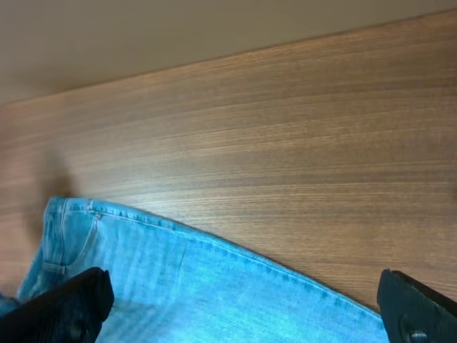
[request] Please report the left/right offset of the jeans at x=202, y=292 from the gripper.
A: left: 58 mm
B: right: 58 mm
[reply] A: left: 58 mm
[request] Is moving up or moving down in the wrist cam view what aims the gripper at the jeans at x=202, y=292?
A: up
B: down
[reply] B: down
